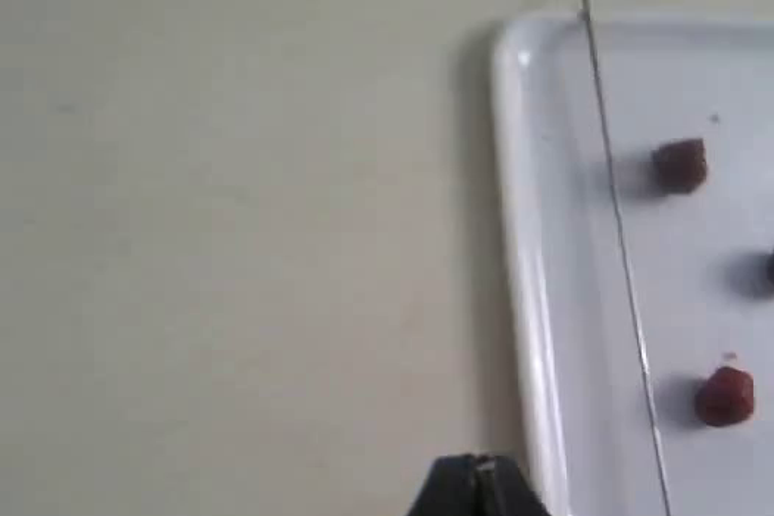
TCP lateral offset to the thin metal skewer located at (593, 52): 2.3 in right
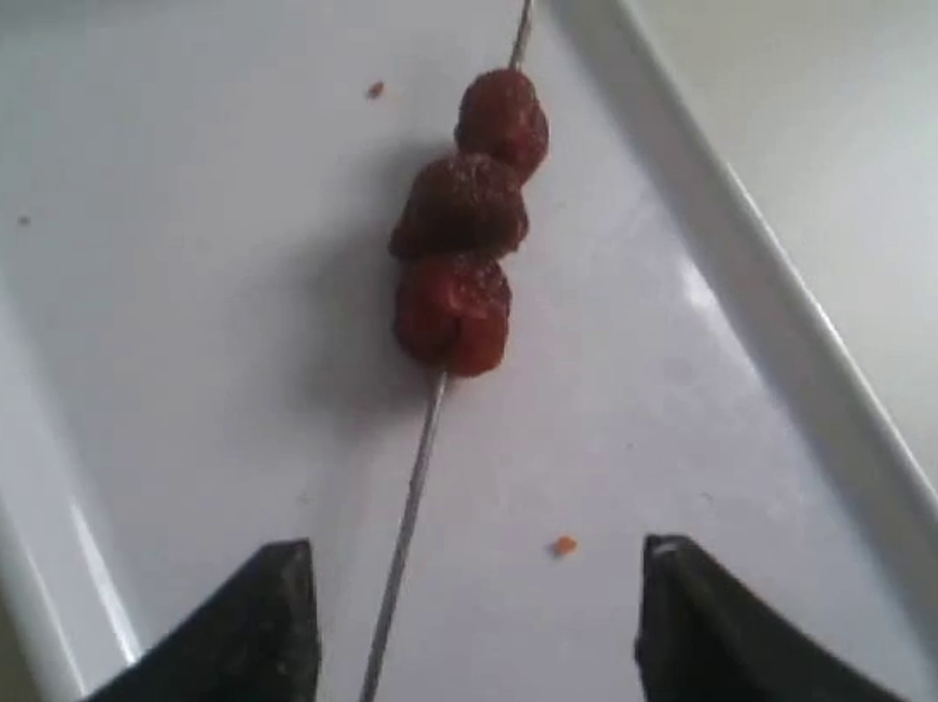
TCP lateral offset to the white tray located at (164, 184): 2.8 in left
